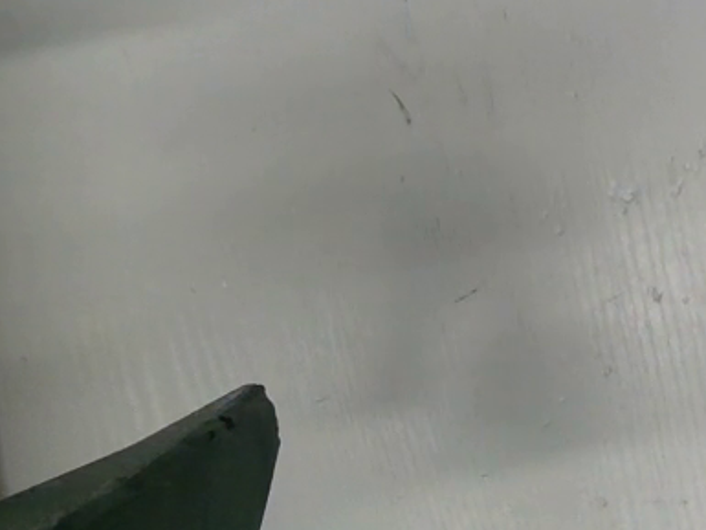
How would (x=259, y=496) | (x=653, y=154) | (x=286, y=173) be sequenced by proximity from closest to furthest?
(x=259, y=496) < (x=653, y=154) < (x=286, y=173)

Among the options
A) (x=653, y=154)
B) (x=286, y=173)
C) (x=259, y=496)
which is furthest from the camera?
(x=286, y=173)

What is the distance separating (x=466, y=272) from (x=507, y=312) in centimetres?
2.0

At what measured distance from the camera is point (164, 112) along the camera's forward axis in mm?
293

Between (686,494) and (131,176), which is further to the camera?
(131,176)

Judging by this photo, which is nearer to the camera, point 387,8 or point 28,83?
point 387,8

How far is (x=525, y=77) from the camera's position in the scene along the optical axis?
10.70 inches

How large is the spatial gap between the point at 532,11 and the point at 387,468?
0.553 ft

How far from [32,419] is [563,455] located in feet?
0.622

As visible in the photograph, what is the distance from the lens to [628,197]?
0.267m

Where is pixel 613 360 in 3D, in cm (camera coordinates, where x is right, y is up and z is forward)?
(9.3, -3.4, 27.0)

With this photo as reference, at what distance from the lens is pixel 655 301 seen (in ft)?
0.874

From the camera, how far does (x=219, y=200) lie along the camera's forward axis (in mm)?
291

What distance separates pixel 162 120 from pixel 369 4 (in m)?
0.082

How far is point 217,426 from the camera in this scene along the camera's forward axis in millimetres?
129

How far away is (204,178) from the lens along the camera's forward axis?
0.957ft

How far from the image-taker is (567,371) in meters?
0.273

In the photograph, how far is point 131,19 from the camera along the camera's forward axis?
294 mm

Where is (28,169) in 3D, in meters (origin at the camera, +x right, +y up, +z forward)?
(-0.108, 0.032, 0.301)

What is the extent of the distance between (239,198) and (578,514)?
16.5 centimetres

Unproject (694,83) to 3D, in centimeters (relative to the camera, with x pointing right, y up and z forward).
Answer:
(11.8, 6.4, 26.2)

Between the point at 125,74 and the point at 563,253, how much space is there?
0.534 feet
